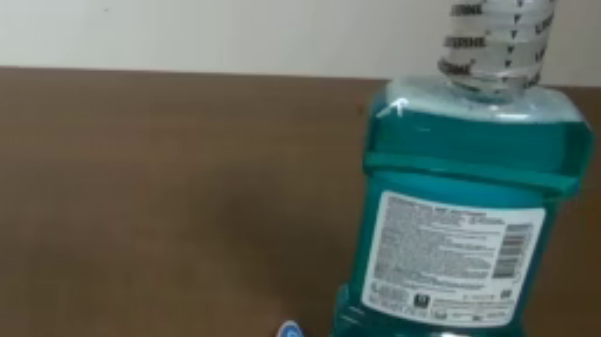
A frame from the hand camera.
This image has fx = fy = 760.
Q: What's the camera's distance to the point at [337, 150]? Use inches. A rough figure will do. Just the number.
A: 21
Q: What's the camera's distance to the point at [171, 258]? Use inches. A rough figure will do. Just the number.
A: 16
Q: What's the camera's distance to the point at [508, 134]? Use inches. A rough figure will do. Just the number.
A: 11
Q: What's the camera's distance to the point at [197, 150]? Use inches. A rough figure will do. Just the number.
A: 20
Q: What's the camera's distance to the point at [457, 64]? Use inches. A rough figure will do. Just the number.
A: 11
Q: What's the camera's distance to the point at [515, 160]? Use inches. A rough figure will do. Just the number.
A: 11
